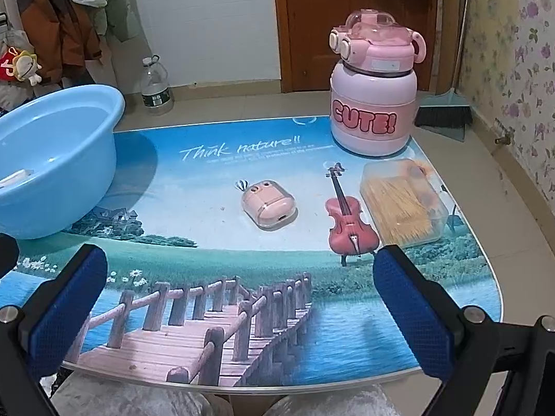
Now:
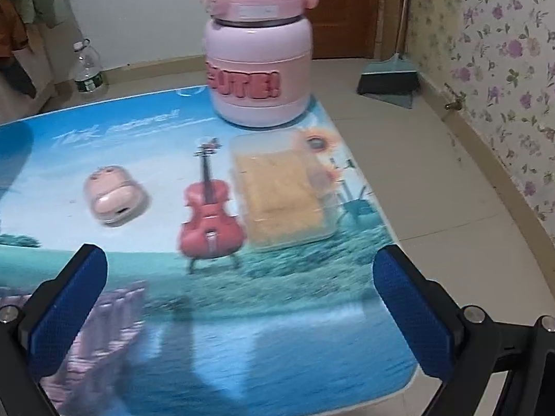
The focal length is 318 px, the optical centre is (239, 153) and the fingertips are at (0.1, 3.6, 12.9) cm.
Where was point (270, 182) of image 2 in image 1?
[393, 199]
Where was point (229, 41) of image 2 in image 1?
[361, 86]
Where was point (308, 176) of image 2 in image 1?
[417, 196]
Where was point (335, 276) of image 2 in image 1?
[443, 267]
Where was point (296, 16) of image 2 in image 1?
[410, 70]
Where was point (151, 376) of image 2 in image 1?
[325, 343]
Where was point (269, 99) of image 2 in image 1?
[385, 134]
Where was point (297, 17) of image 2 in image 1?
[410, 70]
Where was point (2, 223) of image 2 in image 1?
[144, 224]
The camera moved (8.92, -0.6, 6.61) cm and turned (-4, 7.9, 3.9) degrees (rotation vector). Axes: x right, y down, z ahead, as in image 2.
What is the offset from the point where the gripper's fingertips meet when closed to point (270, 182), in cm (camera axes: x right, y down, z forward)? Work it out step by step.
Match in image 1: (393, 199)
Lens distortion: too large to triangulate
Depth by eye ≈ 23.9 cm
Right of the camera = (x − centre x) × depth / focal length = (270 − 239) × 23.9 / 318 = 2.3 cm
Down from the camera = (y − centre y) × depth / focal length = (182 − 153) × 23.9 / 318 = 2.2 cm
From the fingertips = (right, down, depth) − fingertips = (2.3, 2.2, 23.9) − (0.1, 3.6, 12.9) = (2.2, -1.4, 11.0) cm
Between the fingers? no
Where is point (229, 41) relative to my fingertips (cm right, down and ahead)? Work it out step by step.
Match in image 1: (361, 86)
Lens distortion: too large to triangulate
Depth by eye ≈ 26.0 cm
Right of the camera ≈ -0.8 cm
Down from the camera ≈ -9.6 cm
From the fingertips = (right, down, depth) − fingertips = (-0.8, -9.6, 26.0) − (0.1, 3.6, 12.9) = (-0.9, -13.2, 13.1) cm
Between the fingers? no
